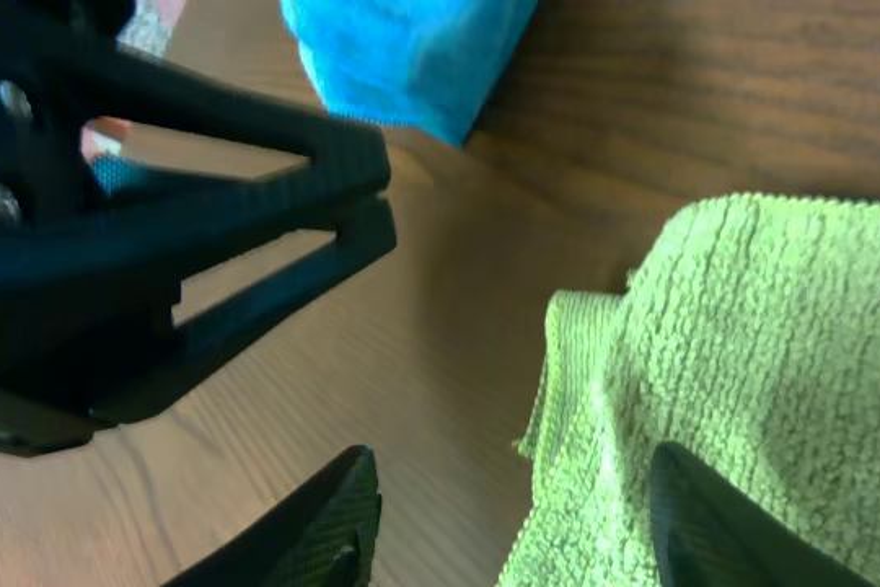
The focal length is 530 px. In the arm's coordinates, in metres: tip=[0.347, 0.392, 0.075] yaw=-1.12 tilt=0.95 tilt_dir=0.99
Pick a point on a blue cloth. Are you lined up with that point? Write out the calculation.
Blue cloth: pixel (404, 57)
Going straight down, the gripper lands at: (666, 485)
Error right in the image ≈ -0.092 m
Error up in the image ≈ 0.182 m
Image right, in the arm's axes = (cos(yaw), sin(yaw)) = (cos(-1.12), sin(-1.12)) = (0.436, -0.900)
Image up, in the arm's axes = (-sin(yaw), cos(yaw)) = (0.900, 0.436)
Move = error right * image right + error up * image up = -0.092 * (0.436, -0.900) + 0.182 * (0.900, 0.436) = (0.124, 0.162) m
Goal = tip + move = (0.347, 0.392) + (0.124, 0.162) = (0.471, 0.554) m
Distance to move = sqrt(0.124^2 + 0.162^2) = 0.204 m
Lined up (within 0.02 m)? 0.204 >= 0.02, so no
